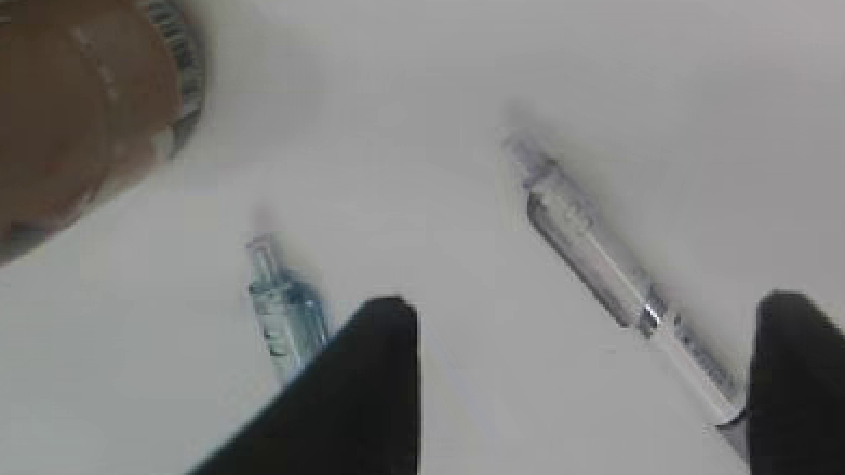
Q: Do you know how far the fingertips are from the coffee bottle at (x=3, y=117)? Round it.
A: 13 centimeters
